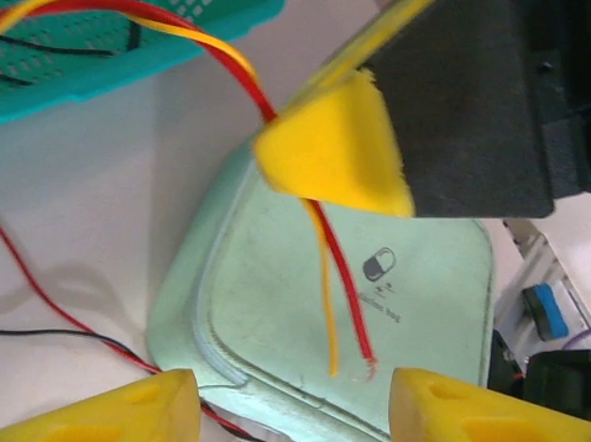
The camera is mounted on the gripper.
Q: gripper pushed 10 cm where it points... still short of the pale green pouch at (261, 324)? Yes or no?
A: yes
Q: Work out how far left or right the pale green pouch at (261, 324) is from the claw. [cm] No need to be exact.
A: Roughly 2 cm left for the pale green pouch at (261, 324).
